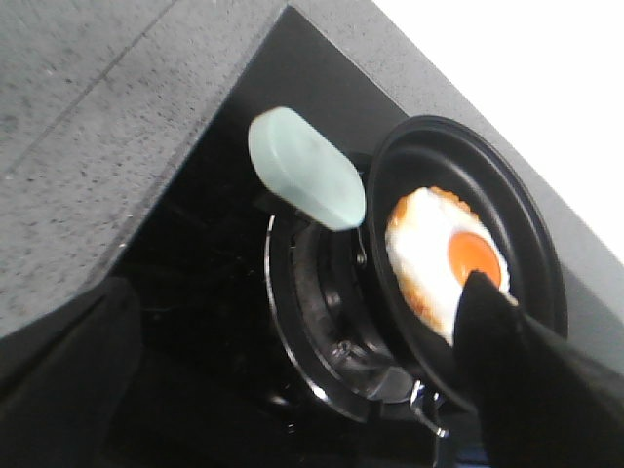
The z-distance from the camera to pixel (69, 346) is 76 millimetres.
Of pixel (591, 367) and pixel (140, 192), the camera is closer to pixel (591, 367).
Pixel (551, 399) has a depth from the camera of 75 millimetres.
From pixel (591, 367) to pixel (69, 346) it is 80 millimetres.
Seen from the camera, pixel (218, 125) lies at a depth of 294 millimetres.
